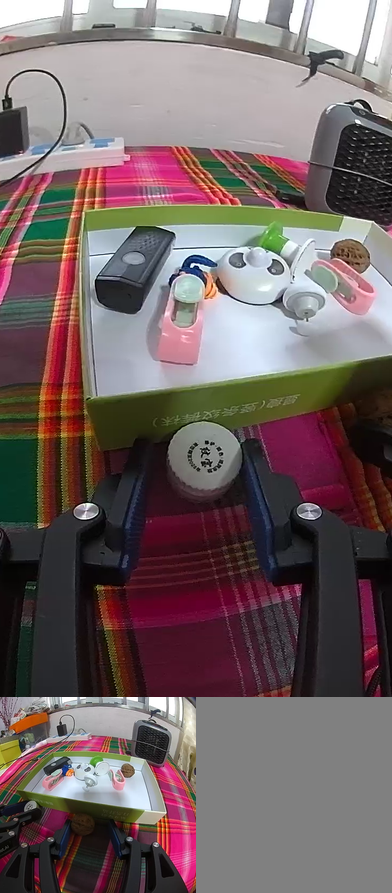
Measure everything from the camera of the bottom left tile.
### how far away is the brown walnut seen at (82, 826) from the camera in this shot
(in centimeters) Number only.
10.6

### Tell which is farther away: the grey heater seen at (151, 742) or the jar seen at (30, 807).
grey heater

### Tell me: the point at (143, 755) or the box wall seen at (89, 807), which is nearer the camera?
box wall seen at (89, 807)

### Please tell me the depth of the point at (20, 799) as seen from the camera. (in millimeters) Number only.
149

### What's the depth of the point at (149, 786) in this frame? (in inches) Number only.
6.5

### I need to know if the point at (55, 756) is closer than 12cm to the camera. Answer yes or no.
No

